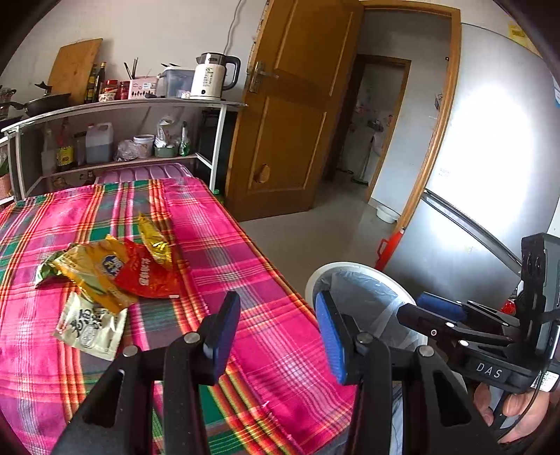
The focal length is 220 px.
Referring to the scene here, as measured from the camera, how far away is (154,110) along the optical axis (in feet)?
3.110

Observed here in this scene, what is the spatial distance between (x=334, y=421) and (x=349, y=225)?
1.783 metres

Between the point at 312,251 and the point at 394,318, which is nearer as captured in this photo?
the point at 394,318

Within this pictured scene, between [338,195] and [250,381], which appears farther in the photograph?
[338,195]

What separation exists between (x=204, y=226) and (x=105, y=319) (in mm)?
213

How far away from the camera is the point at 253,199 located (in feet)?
4.416

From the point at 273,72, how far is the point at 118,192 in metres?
1.005

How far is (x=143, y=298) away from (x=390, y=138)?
2669mm

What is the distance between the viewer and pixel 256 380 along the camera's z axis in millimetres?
153

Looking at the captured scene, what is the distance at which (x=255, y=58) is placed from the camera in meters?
0.790

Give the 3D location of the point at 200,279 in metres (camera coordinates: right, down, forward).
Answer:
(-0.089, 0.045, 0.237)

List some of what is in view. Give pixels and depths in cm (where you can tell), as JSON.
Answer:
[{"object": "pale flat sachet", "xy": [91, 327]}, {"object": "pale plastic bag", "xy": [349, 275], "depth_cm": 41.4}]

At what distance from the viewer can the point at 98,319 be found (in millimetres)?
142

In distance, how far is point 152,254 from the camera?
0.226m

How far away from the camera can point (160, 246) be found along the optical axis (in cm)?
22.7

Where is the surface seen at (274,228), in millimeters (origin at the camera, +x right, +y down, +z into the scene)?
(-15, -83, 1424)

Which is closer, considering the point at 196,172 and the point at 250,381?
the point at 250,381

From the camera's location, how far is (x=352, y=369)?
6.4 cm
